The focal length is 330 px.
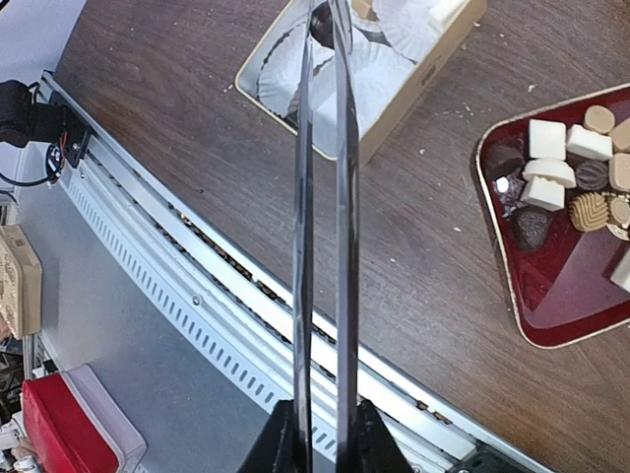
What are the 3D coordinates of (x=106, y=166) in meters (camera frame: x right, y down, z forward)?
(-0.285, -0.090, 0.378)

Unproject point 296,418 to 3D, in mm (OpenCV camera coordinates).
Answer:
(-6, 47, 77)

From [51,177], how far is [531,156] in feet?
2.122

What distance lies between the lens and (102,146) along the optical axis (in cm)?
38.3

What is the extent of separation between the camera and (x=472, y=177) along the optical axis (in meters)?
0.228

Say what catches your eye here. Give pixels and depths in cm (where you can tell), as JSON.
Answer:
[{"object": "red tray", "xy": [551, 330], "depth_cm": 20.6}, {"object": "box", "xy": [433, 74]}, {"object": "dark chocolate", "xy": [322, 24], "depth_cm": 11.6}]

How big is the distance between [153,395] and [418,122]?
447 millimetres

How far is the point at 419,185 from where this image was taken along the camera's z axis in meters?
0.244

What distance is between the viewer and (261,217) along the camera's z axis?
295 millimetres

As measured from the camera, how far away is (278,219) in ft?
0.949

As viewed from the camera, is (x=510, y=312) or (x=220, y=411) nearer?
(x=510, y=312)

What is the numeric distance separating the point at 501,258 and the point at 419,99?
13.6 cm

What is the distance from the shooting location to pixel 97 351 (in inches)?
16.59

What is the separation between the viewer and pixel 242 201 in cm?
30.2

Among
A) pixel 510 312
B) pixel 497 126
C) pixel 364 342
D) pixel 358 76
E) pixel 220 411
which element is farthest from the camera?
pixel 220 411

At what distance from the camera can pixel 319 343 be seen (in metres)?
0.284

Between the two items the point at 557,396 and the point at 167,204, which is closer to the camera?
the point at 557,396

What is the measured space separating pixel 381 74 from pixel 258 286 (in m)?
0.212
